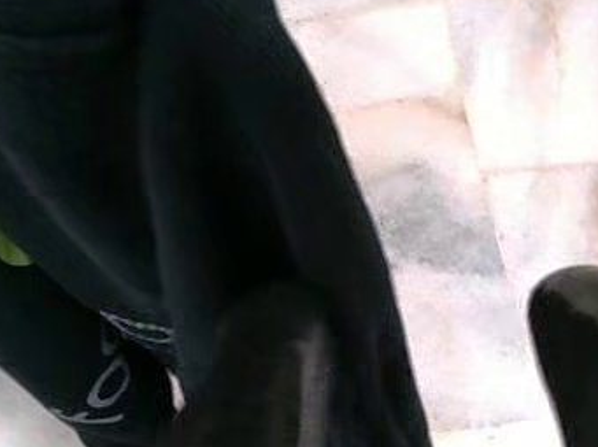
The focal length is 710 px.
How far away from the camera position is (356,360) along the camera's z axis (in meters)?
0.10

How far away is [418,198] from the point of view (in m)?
0.89

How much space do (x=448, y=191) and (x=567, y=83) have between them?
0.23 m

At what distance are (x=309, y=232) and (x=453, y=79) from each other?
0.91 meters

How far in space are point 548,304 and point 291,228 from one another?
0.03 m

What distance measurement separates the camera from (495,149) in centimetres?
91.7

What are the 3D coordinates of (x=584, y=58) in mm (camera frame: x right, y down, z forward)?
(390, -224, 968)

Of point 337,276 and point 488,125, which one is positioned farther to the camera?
point 488,125

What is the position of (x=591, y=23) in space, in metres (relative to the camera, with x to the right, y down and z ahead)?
(0.407, -0.276, 0.987)

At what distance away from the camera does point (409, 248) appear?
0.87m

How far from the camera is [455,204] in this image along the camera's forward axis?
890mm

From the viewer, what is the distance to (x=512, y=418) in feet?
2.62

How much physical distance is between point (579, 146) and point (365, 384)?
2.979ft

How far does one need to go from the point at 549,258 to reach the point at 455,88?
25.6cm

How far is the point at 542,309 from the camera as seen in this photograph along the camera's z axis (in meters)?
0.09

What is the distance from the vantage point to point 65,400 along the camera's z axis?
35.0cm

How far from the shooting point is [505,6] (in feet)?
3.25

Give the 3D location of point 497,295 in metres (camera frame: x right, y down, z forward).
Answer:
(0.242, 0.088, 0.852)

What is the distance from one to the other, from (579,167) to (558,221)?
83 millimetres

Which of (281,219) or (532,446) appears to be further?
(532,446)
